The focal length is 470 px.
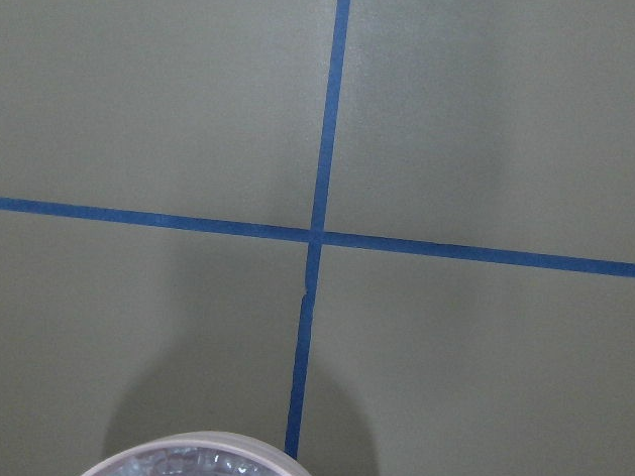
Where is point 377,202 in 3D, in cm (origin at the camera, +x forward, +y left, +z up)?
(35.0, -4.5, 2.7)

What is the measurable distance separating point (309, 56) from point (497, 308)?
23.6cm

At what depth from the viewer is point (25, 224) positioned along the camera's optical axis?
36.8 cm

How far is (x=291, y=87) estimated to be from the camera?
361 mm

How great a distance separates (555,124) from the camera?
0.345 meters

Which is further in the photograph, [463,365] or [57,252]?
[57,252]

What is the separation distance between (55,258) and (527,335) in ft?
1.188

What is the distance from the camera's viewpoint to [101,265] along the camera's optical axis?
362 mm

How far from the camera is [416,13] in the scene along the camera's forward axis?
0.358 m

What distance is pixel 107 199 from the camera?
365mm

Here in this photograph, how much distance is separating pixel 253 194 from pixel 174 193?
0.063 m

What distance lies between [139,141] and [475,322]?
0.953 ft

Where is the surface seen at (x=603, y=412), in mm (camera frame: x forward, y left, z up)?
(330, -203, -124)

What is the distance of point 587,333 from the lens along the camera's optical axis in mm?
335

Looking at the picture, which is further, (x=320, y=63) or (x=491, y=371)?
(x=320, y=63)

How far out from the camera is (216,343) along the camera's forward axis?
351 mm

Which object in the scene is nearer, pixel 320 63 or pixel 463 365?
pixel 463 365

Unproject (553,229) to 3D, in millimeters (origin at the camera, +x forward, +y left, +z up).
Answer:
(341, -172, 6)

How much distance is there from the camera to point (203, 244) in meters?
0.357

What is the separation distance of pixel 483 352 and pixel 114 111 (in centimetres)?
33.7

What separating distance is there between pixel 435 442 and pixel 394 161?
207mm
